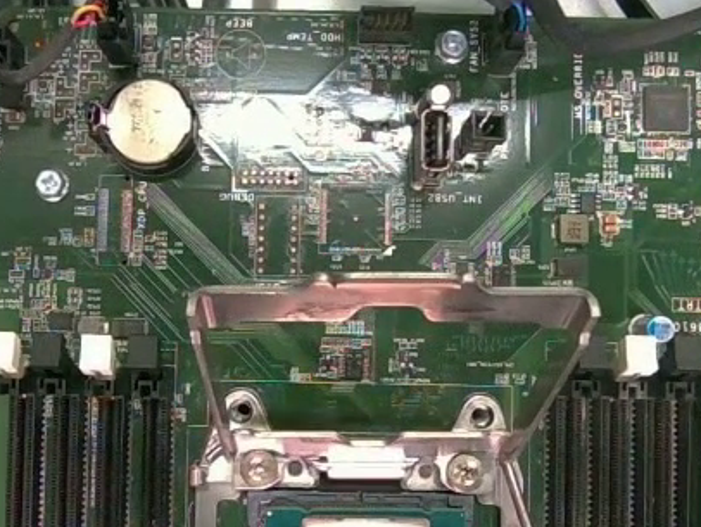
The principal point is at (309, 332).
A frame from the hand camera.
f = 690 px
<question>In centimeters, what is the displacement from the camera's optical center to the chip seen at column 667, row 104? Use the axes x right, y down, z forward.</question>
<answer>(8.7, -5.5, 16.3)</answer>
